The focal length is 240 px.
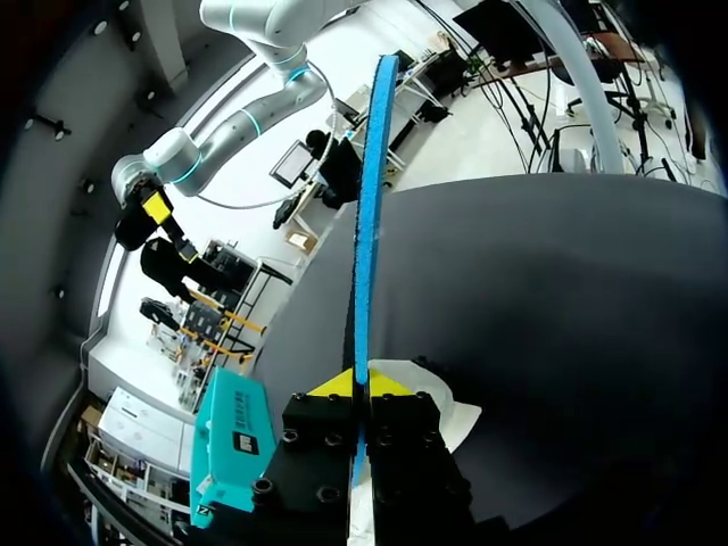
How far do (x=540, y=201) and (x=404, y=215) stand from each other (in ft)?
1.012

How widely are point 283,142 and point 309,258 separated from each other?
2.653 meters

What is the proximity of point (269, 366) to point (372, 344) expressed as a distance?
1.543ft

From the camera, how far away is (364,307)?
8.8cm

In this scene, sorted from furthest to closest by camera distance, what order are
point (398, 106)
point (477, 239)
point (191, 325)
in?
1. point (398, 106)
2. point (191, 325)
3. point (477, 239)

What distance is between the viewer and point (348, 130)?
2.632 metres

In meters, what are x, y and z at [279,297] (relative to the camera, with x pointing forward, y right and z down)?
(3.103, -1.117, 0.252)

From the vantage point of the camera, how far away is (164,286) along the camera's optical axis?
4.906 feet

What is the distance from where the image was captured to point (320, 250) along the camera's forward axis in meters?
0.853

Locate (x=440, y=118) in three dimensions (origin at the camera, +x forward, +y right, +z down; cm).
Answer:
(269.8, 110.0, -224.0)

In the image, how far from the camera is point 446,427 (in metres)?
0.182

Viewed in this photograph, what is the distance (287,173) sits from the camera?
2.733 meters

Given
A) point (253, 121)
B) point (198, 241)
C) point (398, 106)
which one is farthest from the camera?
point (398, 106)

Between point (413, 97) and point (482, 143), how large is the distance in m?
2.514

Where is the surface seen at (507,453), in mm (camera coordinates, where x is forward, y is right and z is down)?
(144, 132, 158)

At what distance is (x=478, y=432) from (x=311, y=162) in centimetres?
322.1

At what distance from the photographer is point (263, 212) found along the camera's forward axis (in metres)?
2.801

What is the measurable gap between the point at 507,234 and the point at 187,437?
141.29 inches

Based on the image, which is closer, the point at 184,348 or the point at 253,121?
the point at 253,121

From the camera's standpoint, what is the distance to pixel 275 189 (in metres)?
2.807

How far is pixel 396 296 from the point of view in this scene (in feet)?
1.300

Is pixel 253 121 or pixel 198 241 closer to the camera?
pixel 253 121

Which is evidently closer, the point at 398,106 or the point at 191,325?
the point at 191,325
